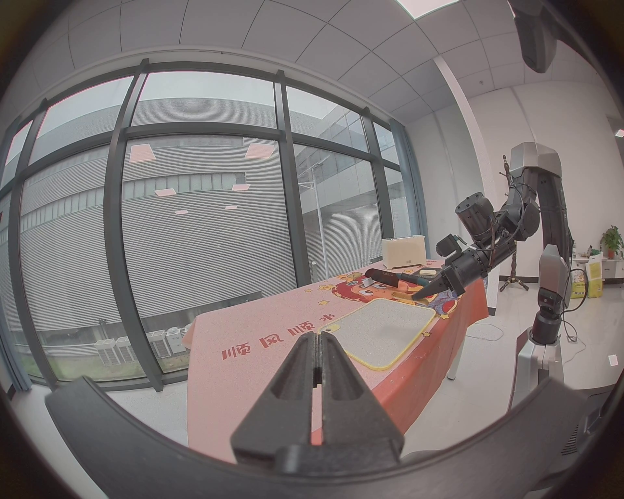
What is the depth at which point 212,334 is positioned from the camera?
0.401 metres

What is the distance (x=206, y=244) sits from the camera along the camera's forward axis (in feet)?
3.851

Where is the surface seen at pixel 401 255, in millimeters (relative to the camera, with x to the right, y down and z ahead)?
(491, 28, 850)

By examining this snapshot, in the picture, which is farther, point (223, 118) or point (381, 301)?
point (223, 118)

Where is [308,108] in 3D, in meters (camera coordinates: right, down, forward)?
(-0.024, -1.678, 1.641)

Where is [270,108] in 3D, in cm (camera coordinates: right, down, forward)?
(-41.2, -147.7, 142.3)

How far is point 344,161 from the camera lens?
1925mm

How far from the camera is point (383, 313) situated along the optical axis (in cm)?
42.7

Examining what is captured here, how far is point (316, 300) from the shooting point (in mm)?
607

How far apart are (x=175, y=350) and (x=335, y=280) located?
4.319 feet

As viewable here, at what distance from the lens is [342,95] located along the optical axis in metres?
1.821

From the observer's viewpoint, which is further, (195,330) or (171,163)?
(171,163)

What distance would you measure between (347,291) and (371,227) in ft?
5.612

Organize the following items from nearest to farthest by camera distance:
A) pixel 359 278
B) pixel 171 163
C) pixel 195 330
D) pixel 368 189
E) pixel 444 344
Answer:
pixel 444 344
pixel 195 330
pixel 359 278
pixel 171 163
pixel 368 189

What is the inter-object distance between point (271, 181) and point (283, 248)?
2.051 ft

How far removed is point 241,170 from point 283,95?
0.994 m

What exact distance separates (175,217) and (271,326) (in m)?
1.163

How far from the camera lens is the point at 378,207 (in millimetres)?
2274

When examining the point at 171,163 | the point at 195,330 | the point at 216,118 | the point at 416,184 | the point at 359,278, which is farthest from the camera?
the point at 416,184

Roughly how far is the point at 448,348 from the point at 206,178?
5.406 feet

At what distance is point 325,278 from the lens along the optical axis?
1702mm

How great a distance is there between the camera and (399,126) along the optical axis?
2.371m

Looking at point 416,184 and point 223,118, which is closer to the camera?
point 223,118
